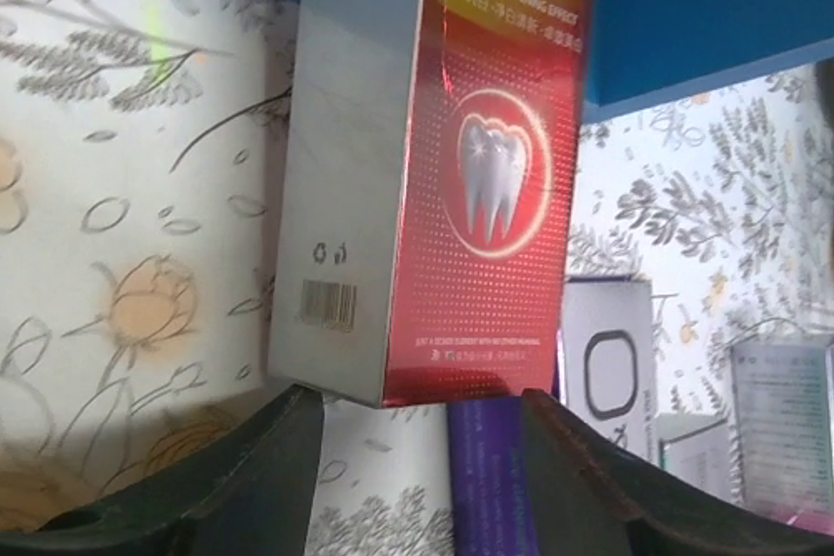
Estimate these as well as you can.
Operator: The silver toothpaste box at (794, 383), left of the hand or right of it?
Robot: Right.
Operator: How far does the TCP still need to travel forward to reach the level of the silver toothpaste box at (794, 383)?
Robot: Roughly 0.091 meters.
